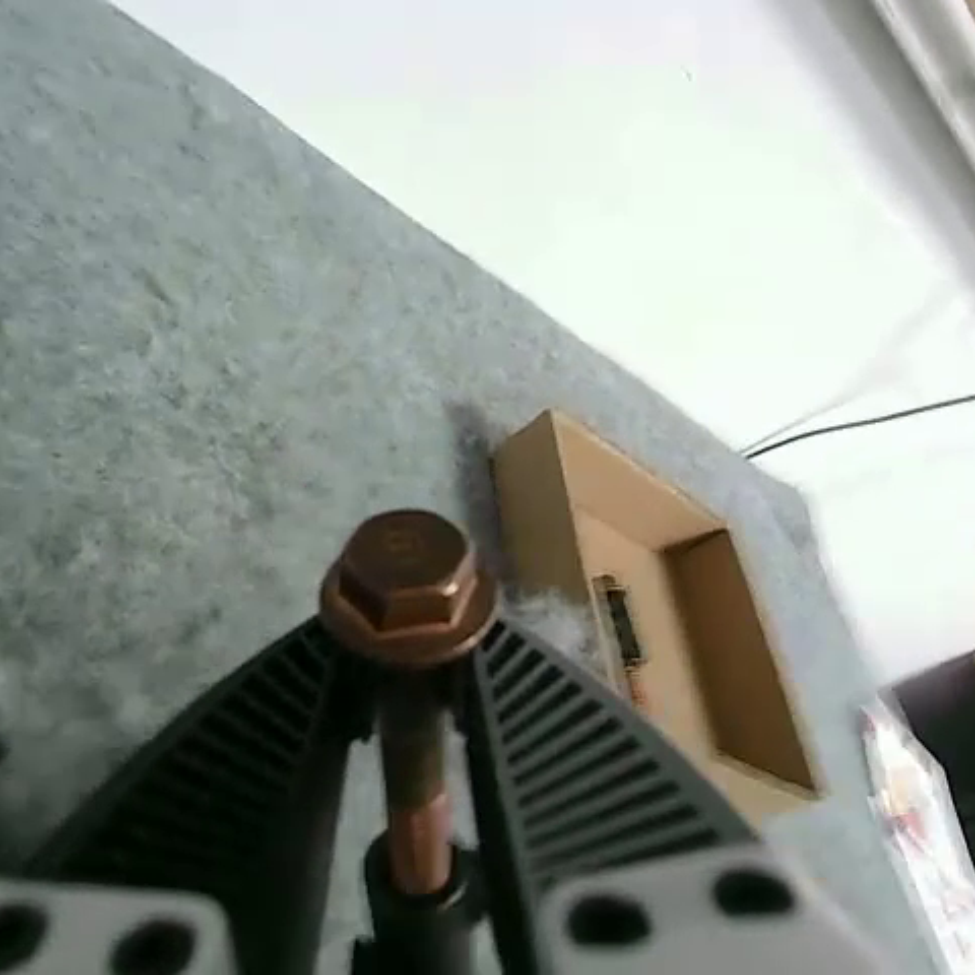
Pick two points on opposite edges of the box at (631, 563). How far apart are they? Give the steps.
Real span ≈ 20.2 cm
Edges: (516, 435), (813, 765)
Span in pixels = √((813 − 516)² + (765 − 435)²) = 444 px
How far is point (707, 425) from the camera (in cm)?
72.5
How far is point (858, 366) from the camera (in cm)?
69.6
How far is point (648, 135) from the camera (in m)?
0.51
